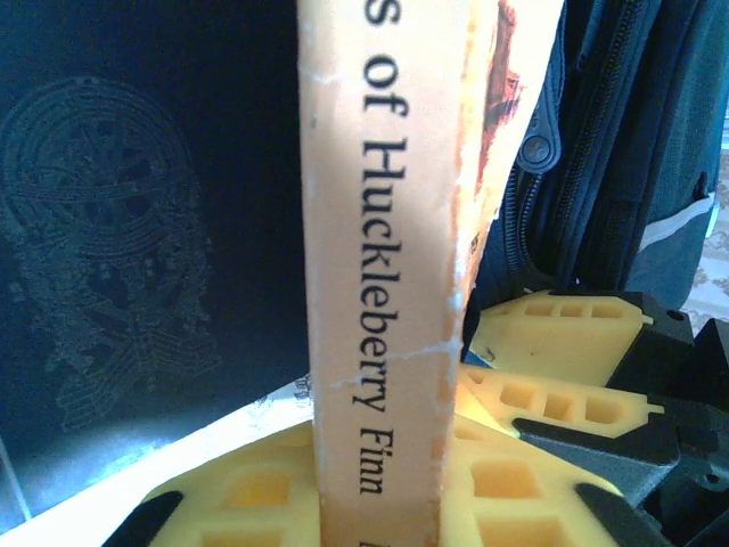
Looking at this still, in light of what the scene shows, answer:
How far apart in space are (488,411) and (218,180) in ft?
0.324

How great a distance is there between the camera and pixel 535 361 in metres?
0.170

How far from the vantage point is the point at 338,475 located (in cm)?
6.5

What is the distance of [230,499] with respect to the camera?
71mm

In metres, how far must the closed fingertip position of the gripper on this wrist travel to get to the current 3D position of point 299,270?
0.051

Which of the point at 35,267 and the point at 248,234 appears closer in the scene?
the point at 35,267

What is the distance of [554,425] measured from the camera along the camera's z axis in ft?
0.401

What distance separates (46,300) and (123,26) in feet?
0.172

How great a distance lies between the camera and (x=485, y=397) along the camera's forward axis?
0.137 meters

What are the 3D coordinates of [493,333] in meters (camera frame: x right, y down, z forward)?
(0.049, 0.023, 0.174)

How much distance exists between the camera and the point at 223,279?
10.8 centimetres

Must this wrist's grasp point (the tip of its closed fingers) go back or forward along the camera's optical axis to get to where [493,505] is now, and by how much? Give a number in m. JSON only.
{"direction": "back", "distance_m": 0.035}

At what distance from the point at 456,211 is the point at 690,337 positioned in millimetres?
146

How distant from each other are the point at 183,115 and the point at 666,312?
0.558ft

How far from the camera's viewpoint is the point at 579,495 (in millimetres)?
62

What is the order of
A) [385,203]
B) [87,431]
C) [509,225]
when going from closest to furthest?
[385,203] → [87,431] → [509,225]

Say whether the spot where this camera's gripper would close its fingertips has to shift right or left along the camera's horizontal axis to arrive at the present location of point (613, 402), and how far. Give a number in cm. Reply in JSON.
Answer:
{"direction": "right", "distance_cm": 6.7}

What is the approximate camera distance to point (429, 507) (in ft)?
0.217

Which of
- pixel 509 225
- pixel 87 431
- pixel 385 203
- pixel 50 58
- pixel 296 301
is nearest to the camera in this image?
pixel 385 203

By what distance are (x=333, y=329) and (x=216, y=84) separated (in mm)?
66

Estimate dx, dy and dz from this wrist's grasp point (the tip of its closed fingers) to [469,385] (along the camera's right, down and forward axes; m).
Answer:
(0.031, 0.002, 0.049)

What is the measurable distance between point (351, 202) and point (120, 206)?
0.197 ft

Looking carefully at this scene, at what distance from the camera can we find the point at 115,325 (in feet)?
0.305

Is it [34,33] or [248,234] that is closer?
[34,33]

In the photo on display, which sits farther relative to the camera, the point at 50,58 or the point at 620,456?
the point at 620,456

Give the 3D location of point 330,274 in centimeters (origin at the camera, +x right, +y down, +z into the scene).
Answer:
(-0.5, 0.0, 5.5)

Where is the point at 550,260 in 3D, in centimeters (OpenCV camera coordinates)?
(7.4, -0.6, 18.0)
